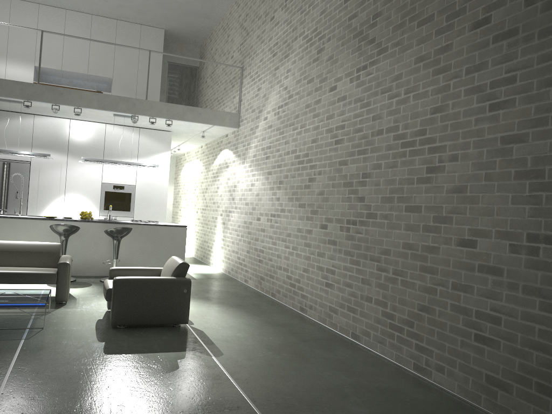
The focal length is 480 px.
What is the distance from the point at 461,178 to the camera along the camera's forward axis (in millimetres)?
3881

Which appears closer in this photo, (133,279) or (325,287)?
(133,279)

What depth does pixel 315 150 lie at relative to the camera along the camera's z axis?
252 inches

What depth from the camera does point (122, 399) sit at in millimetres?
3272

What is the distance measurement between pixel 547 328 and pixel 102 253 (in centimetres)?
717

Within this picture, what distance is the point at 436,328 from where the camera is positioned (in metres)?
4.03

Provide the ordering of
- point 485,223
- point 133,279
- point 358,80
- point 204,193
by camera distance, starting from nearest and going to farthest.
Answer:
point 485,223 → point 133,279 → point 358,80 → point 204,193

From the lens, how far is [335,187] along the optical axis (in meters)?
5.83

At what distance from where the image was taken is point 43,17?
38.1ft

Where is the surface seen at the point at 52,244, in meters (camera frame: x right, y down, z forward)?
(-3.11, 0.52, 6.63)

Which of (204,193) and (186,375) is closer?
(186,375)

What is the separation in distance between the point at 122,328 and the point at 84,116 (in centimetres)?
584

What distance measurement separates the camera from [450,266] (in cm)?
392

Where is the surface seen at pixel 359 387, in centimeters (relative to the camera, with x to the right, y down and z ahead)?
(67, 144, 382)

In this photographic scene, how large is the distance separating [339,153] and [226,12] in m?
7.08

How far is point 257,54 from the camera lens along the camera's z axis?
8927 mm

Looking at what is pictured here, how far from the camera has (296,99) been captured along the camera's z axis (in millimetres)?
7097

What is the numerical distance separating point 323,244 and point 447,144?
2366 millimetres

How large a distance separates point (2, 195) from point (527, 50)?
943cm

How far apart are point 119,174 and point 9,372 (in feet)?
23.3

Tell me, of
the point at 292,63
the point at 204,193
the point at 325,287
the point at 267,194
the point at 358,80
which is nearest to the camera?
the point at 358,80

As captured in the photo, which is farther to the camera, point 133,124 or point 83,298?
point 133,124

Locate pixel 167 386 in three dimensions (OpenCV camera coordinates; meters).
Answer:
(-0.81, 1.33, 3.55)
